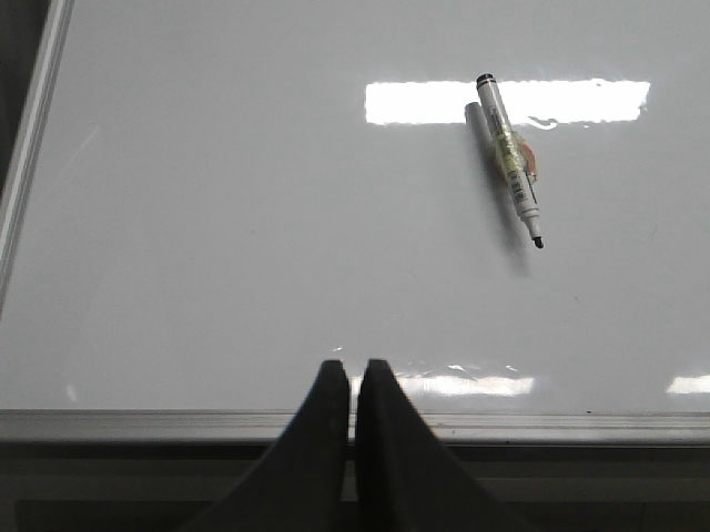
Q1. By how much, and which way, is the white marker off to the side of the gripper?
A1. Right: 11.1cm

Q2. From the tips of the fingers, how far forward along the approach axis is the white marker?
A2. 28.3cm

